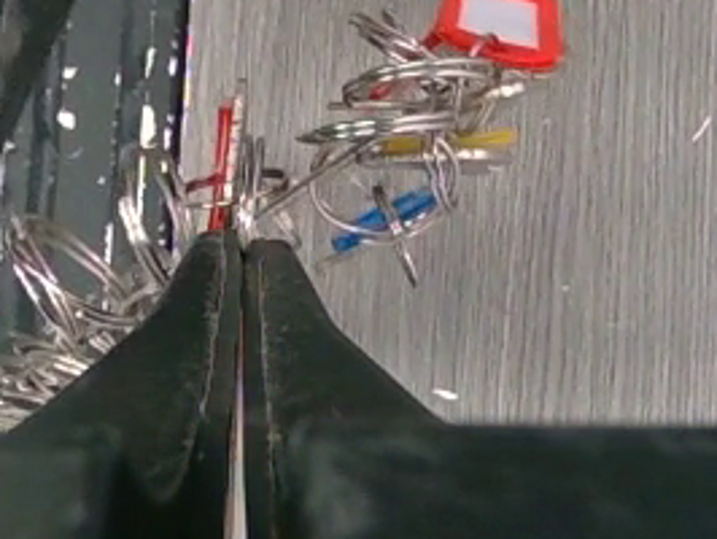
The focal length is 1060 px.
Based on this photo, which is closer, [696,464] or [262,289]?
[696,464]

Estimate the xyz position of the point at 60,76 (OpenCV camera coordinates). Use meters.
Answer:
(-0.104, -0.067, 0.357)

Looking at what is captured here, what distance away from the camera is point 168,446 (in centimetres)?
7.7

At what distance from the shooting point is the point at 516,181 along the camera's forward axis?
0.36 meters

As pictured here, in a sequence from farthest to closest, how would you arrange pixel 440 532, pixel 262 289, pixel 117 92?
pixel 117 92, pixel 262 289, pixel 440 532

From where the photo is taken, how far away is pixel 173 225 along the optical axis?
0.36m

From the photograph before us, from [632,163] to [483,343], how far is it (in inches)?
3.10

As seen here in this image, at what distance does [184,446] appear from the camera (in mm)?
77

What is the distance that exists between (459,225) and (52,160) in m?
0.14

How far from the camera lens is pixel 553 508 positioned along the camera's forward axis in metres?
0.04

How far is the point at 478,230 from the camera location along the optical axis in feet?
1.20

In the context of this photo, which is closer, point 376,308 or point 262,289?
point 262,289

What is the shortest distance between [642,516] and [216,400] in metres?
0.06

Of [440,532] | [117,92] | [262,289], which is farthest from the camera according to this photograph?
[117,92]

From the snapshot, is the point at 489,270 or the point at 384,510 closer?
the point at 384,510

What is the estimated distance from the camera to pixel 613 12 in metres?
0.36

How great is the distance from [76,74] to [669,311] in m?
0.22

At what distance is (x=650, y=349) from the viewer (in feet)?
1.22

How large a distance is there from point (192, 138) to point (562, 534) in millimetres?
336

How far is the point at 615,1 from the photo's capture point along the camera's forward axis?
1.181 ft

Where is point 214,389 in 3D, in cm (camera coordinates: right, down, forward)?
(-1.2, 1.0, 9.2)

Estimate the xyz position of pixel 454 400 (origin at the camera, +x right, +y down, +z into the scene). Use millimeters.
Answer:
(31, 43, 371)

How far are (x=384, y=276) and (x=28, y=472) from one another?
332 millimetres
